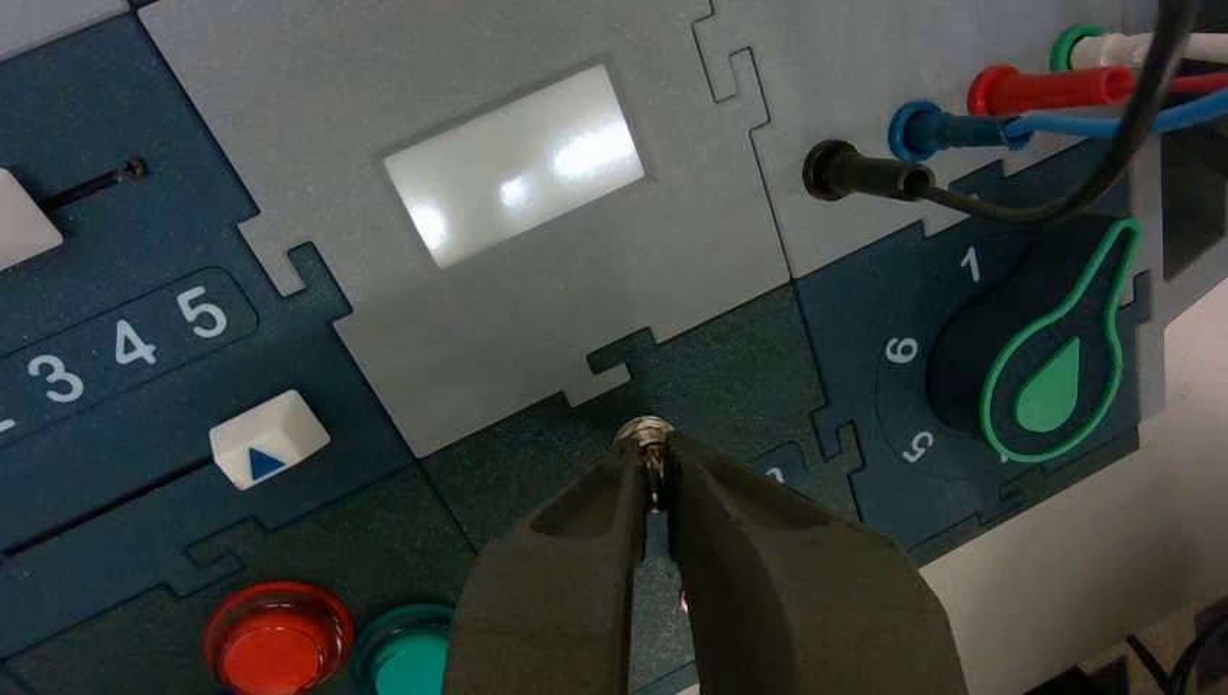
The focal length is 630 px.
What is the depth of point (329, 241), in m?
0.13
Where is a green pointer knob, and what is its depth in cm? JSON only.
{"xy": [1052, 371], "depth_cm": 15.6}
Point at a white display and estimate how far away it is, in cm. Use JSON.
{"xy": [513, 146], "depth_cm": 12.8}
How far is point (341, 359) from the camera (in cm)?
13.4
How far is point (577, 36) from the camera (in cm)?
12.4
